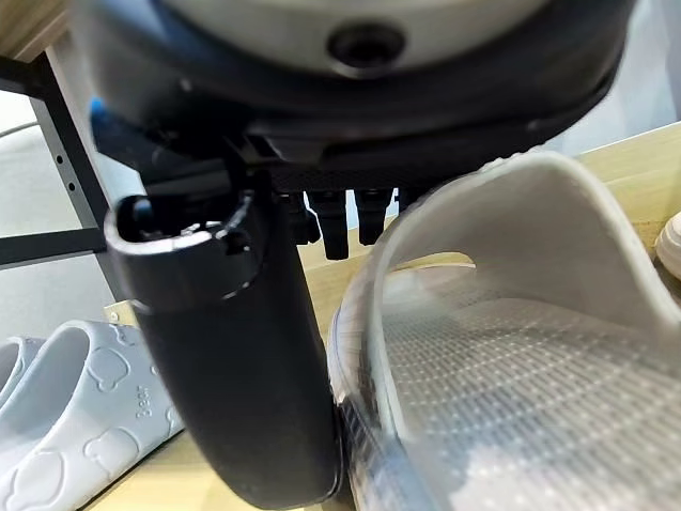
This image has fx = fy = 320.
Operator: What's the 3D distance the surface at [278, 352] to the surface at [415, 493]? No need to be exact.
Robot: 4 cm
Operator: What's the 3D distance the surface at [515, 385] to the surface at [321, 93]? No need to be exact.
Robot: 9 cm
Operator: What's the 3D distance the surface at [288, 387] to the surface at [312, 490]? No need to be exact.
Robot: 4 cm
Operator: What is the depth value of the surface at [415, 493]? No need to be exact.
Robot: 7 cm
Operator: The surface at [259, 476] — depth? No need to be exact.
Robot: 7 cm
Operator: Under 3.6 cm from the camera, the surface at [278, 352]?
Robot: No
